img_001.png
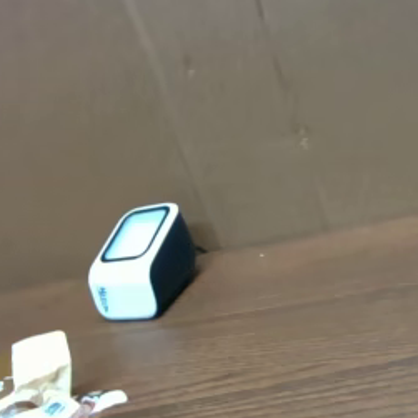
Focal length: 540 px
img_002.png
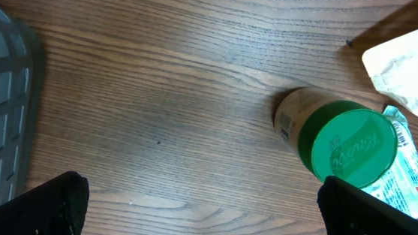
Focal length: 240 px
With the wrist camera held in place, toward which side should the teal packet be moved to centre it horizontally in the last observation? Left
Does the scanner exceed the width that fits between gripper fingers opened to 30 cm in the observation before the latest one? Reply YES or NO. NO
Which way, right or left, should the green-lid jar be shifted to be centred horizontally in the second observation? Left
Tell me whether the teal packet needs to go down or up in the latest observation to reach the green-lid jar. Up
